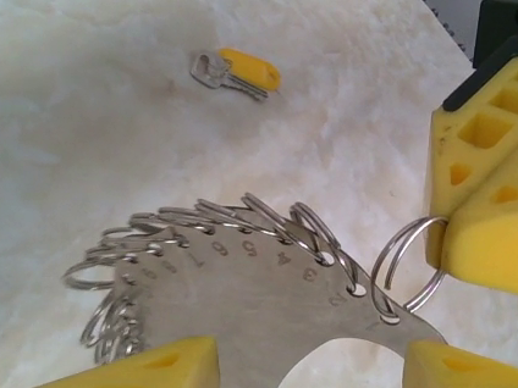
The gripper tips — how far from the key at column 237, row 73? Right now, the key at column 237, row 73 is 0.246 m from the gripper tips.
